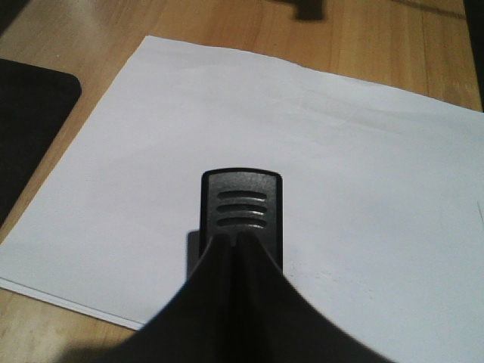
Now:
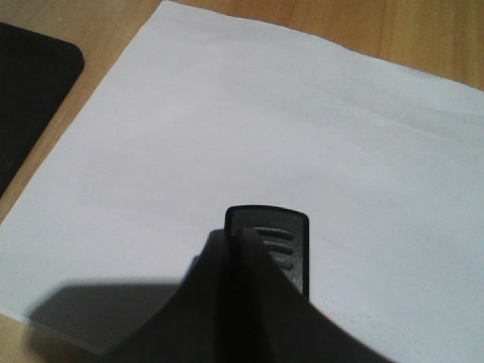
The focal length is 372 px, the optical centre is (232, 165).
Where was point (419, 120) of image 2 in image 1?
[365, 120]
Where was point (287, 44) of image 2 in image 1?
[252, 65]
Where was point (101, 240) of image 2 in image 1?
[103, 232]
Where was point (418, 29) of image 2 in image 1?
[360, 48]
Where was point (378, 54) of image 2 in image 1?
[328, 69]
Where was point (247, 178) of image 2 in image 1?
hidden
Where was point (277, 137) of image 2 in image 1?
[248, 140]
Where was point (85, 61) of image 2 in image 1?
[82, 88]
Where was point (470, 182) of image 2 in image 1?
[410, 166]
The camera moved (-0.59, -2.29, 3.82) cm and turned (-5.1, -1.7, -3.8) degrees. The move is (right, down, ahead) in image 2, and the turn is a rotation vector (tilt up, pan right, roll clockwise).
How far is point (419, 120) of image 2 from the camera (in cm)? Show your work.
Same point in image 1: (365, 120)
Lens distortion: small
Corrected for the turn = (365, 120) rotated by (5.1, 1.7, 3.8) degrees = (383, 95)
Disparity in x = 383 − 419 = -36 px
Pixels from centre = 383 − 232 = 151 px
Depth = (focal length × move right − pixels from centre × move ahead) ÷ disparity = (372 × (-0.59) − 151 × 3.82) ÷ (-36) = (-219.48 − 576.82) ÷ (-36) = -796.3 ÷ (-36) = 22.1 cm
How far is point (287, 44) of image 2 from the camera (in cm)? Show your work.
Same point in image 1: (252, 65)
Lens distortion: small
Corrected for the turn = (252, 65) rotated by (5.1, 1.7, 3.8) degrees = (272, 30)
Disparity in x = 272 − 287 = -15 px
Pixels from centre = 272 − 232 = 40 px
Depth = (focal length × move right − pixels from centre × move ahead) ÷ disparity = (372 × (-0.59) − 40 × 3.82) ÷ (-15) = (-219.48 − 152.8) ÷ (-15) = -372.28 ÷ (-15) = 24.8 cm
